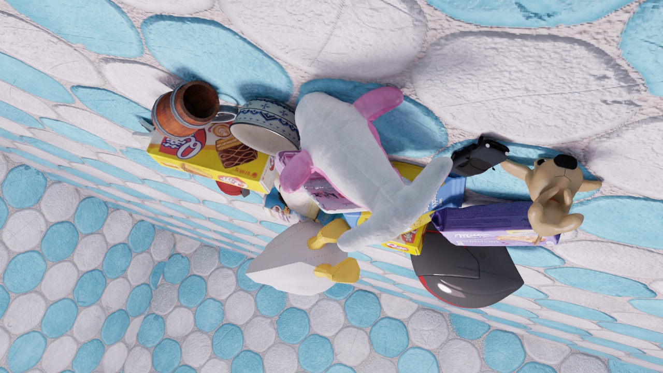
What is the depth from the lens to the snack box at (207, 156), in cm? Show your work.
Edges: (140, 122), (274, 160)
Physical span across the view ≈ 25.1 cm
Span in pixels = sqrt((274 - 140)^2 + (160 - 122)^2) = 139 px
Focal length ≈ 480 px
Depth = focal length * physical span / span in pixels = 480 * 25.1 / 139 = 86.7 cm
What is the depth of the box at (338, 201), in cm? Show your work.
Edges: (275, 156), (421, 171)
Physical span across the view ≈ 21.3 cm
Span in pixels = sqrt((421 - 275)^2 + (171 - 156)^2) = 147 px
Depth = focal length * physical span / span in pixels = 480 * 21.3 / 147 = 69.6 cm
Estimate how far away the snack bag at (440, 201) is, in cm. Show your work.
Edges: (343, 216), (465, 178)
Physical span across the view ≈ 22.7 cm
Span in pixels = sqrt((465 - 343)^2 + (216 - 178)^2) = 128 px
Depth = focal length * physical span / span in pixels = 480 * 22.7 / 128 = 85.1 cm
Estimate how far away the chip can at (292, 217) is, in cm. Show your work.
Edges: (271, 190), (342, 217)
Physical span across the view ≈ 18.3 cm
Span in pixels = sqrt((342 - 271)^2 + (217 - 190)^2) = 76 px
Depth = focal length * physical span / span in pixels = 480 * 18.3 / 76 = 115.6 cm
